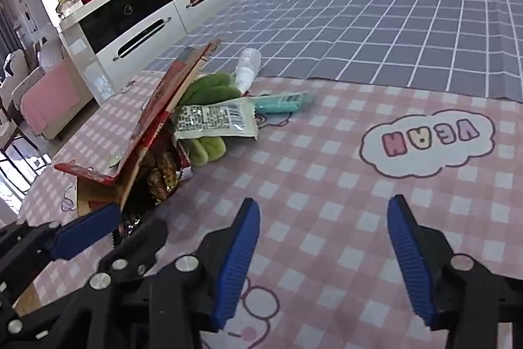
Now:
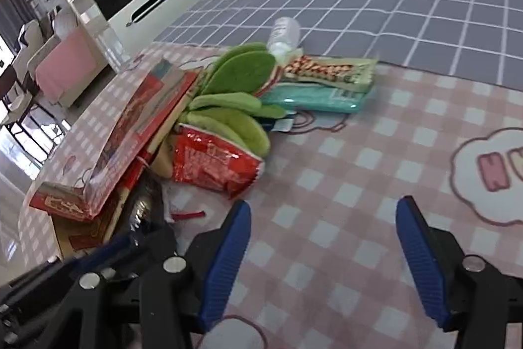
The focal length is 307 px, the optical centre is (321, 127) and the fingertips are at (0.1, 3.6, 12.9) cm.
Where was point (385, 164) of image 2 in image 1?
[314, 144]
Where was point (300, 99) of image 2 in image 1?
[257, 105]
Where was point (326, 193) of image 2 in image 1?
[271, 164]
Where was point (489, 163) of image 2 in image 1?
[392, 138]
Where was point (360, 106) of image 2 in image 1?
[300, 107]
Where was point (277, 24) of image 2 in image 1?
[243, 53]
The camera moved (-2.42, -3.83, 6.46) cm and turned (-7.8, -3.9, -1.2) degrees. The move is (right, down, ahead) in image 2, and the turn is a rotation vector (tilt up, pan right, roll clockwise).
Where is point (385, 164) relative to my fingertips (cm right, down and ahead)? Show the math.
Same point in image 1: (314, 144)
Lens distortion: small
Corrected for the turn = (314, 144) rotated by (7.8, 3.9, 1.2) degrees = (335, 102)
Disparity in y = 102 - 164 = -62 px
Pixels from centre = 102 - 127 = -25 px
Depth = (focal length * move down - pixels from centre * move ahead) / disparity = (307 * (-3.83) - (-25) * 6.46) / (-62) = (-1175.81 - (-161.5)) / (-62) = -1014.31 / (-62) = 16.4 cm
Right of the camera = (x - centre x) * depth / focal length = (385 - 321) * 16.4 / 307 = 3.4 cm
Down from the camera = (y - centre y) * depth / focal length = (164 - 127) * 16.4 / 307 = 2.0 cm
From the fingertips = (right, down, depth) - fingertips = (3.4, 2.0, 16.4) - (0.1, 3.6, 12.9) = (3.3, -1.6, 3.5) cm
Between the fingers? no
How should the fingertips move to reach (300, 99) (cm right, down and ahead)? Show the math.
Same point in image 1: (257, 105)
Lens distortion: small
Corrected for the turn = (257, 105) rotated by (7.8, 3.9, 1.2) degrees = (278, 62)
Disparity in y = 62 - 99 = -37 px
Pixels from centre = 62 - 127 = -65 px
Depth = (focal length * move down - pixels from centre * move ahead) / disparity = (307 * (-3.83) - (-65) * 6.46) / (-37) = (-1175.81 - (-419.9)) / (-37) = -755.91 / (-37) = 20.4 cm
Right of the camera = (x - centre x) * depth / focal length = (300 - 321) * 20.4 / 307 = -1.4 cm
Down from the camera = (y - centre y) * depth / focal length = (99 - 127) * 20.4 / 307 = -1.9 cm
From the fingertips = (right, down, depth) - fingertips = (-1.4, -1.9, 20.4) - (0.1, 3.6, 12.9) = (-1.5, -5.5, 7.5) cm
Between the fingers? no
